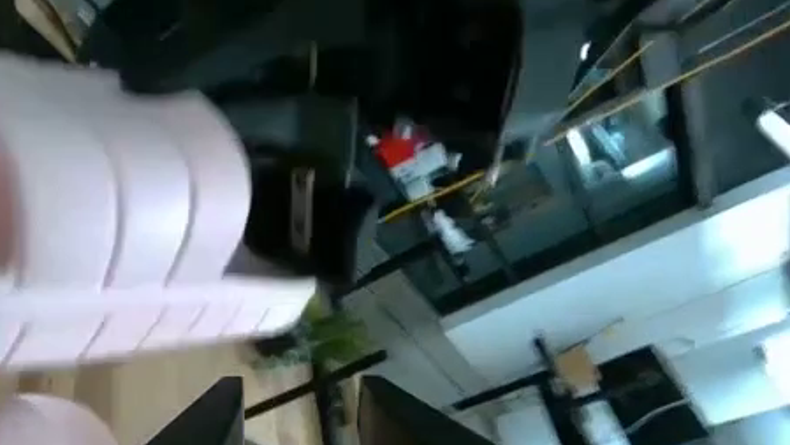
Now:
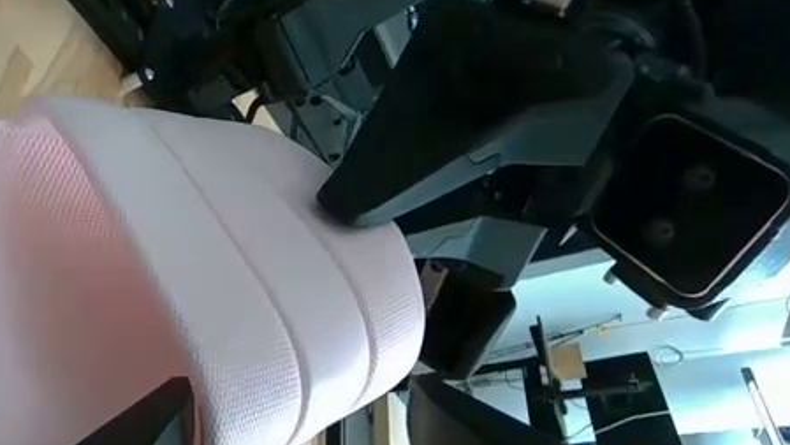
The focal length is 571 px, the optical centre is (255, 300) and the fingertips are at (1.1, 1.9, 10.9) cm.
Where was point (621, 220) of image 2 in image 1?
[432, 93]
